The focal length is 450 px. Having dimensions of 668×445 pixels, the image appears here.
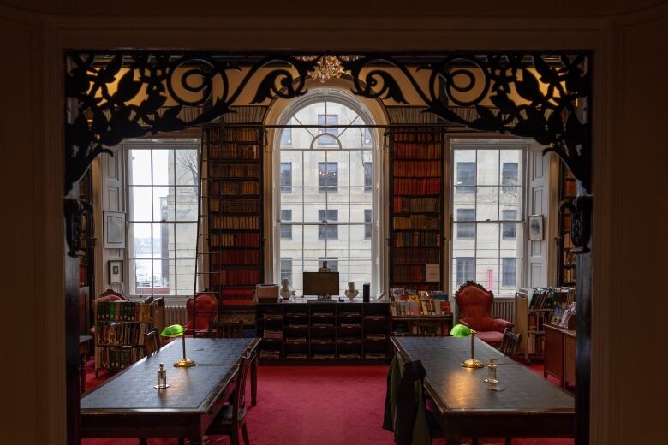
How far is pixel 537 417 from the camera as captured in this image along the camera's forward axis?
9.36 feet

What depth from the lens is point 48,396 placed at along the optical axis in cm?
162

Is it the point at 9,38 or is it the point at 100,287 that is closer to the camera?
the point at 9,38

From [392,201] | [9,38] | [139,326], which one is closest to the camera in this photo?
[9,38]

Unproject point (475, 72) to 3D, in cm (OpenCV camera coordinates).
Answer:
(249, -264, 785)

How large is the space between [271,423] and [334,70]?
394cm

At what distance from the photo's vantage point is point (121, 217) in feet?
26.4

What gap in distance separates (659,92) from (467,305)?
6206 mm

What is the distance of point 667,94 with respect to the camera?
1578mm

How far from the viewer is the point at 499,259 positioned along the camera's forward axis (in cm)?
830

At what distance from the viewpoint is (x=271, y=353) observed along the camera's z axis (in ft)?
23.2

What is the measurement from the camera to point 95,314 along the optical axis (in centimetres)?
652

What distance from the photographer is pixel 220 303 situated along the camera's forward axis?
7.58 metres

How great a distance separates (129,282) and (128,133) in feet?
24.2

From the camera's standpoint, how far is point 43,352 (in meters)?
1.62

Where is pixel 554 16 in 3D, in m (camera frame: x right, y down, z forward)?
(0.81, -0.76, 1.65)

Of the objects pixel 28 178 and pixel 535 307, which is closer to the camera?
pixel 28 178

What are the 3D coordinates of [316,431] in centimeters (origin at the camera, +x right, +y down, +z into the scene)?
(-18, 211, 449)

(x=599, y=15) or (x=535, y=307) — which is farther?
(x=535, y=307)

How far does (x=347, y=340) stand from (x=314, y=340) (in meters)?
0.52

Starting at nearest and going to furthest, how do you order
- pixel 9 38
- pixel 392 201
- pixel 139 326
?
pixel 9 38 → pixel 139 326 → pixel 392 201

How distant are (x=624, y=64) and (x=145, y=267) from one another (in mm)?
8215

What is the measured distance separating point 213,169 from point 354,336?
145 inches
